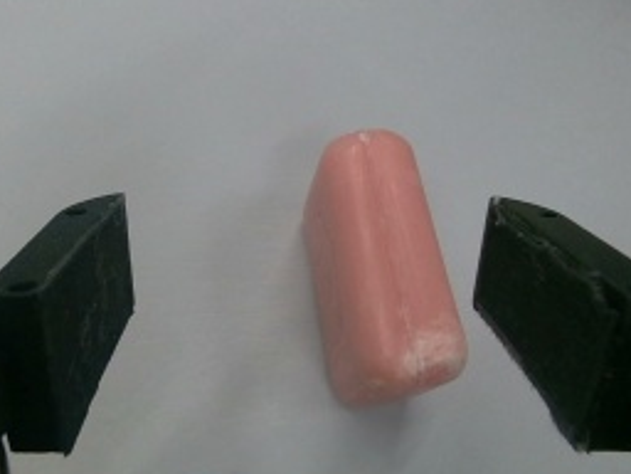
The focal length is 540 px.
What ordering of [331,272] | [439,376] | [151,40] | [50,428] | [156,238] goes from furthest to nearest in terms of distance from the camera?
[151,40] → [156,238] → [331,272] → [439,376] → [50,428]

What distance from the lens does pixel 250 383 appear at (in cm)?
18.1

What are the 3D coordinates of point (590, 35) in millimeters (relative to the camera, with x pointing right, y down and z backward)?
(134, -99, -274)

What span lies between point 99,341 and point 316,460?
107 mm

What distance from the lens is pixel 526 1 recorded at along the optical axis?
277mm

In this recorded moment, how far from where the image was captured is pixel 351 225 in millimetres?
154

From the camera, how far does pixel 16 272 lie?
2.97 inches

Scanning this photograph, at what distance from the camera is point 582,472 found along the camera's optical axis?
0.19 meters

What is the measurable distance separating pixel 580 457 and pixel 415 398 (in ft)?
0.19

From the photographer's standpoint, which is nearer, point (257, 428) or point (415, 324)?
point (415, 324)

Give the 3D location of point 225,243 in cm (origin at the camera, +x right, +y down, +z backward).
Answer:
(-3.4, 0.2, -20.1)

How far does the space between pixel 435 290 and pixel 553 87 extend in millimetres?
158

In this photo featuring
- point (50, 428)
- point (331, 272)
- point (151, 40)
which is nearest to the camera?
point (50, 428)

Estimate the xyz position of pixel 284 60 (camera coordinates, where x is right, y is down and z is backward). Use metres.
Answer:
(-0.014, -0.079, -0.240)

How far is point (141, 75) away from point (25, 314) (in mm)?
179

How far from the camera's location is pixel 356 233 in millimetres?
153

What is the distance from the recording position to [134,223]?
0.20 m

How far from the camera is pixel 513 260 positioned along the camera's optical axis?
3.88 inches

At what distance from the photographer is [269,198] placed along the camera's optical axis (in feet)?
0.69

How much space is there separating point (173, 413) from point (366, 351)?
0.241ft

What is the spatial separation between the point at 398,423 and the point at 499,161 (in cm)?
11.9

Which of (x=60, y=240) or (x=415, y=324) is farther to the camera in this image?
(x=415, y=324)

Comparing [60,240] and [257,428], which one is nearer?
[60,240]
